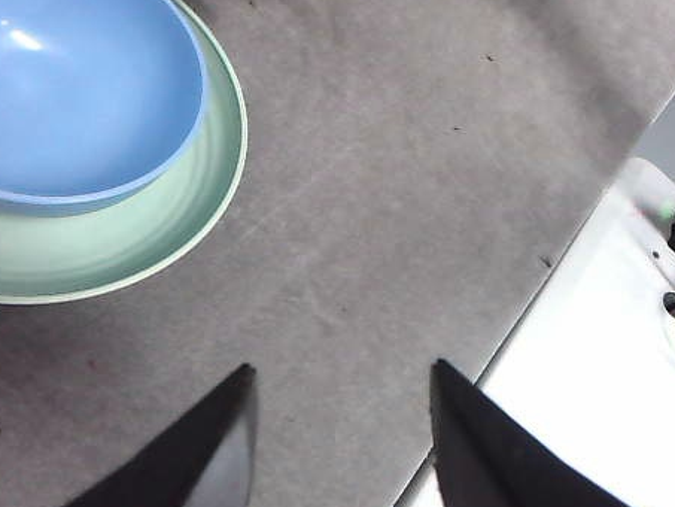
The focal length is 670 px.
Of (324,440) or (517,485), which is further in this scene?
(324,440)

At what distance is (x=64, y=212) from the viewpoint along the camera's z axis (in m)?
0.271

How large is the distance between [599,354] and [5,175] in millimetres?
343

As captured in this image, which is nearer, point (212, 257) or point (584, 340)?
point (212, 257)

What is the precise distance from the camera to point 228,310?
1.100ft

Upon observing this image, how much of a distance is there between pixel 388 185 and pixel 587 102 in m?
0.211

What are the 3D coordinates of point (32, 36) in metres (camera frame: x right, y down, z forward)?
(-0.140, -0.100, 0.309)

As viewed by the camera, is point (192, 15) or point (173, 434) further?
point (192, 15)

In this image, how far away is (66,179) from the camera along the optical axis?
0.989 ft

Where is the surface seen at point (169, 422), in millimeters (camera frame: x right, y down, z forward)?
(-74, 74, 304)

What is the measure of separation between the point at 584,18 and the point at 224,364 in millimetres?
431

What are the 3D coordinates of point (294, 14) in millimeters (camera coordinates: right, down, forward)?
(-28, -153, 425)

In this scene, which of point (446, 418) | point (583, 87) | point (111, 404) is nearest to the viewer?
point (446, 418)

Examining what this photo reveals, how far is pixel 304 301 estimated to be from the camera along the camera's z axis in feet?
1.160

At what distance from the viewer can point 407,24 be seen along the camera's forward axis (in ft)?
1.532

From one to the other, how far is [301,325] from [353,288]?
0.127 ft

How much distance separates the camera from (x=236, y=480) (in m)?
0.105

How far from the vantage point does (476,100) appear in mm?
466

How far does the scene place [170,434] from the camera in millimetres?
95

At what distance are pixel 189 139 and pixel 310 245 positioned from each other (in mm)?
100

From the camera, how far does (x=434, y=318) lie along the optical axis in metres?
0.383

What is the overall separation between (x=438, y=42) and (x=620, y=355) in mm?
243

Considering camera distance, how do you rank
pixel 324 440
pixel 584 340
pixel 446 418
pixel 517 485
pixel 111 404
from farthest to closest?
pixel 584 340, pixel 324 440, pixel 111 404, pixel 446 418, pixel 517 485
